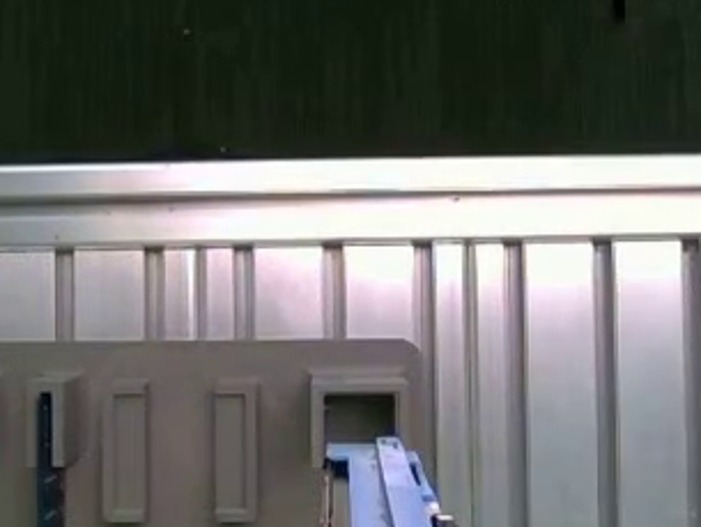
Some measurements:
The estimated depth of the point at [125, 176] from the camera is 397 mm.
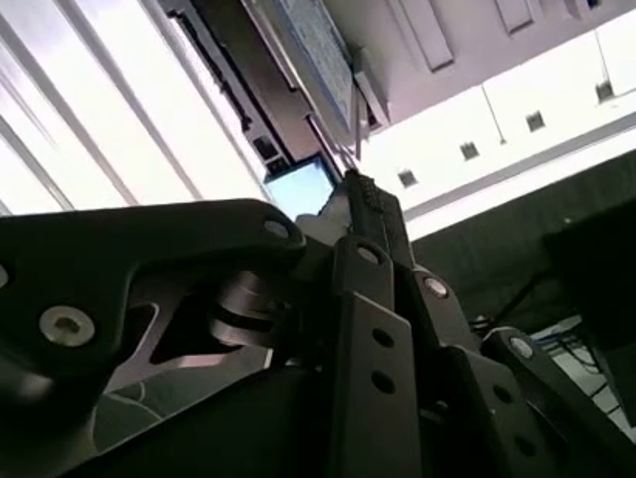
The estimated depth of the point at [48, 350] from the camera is 70 mm.
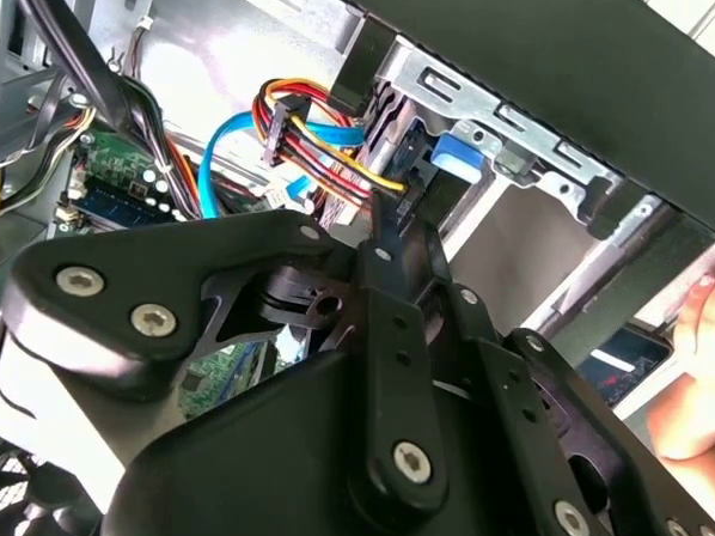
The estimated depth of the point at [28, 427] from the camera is 77 mm.
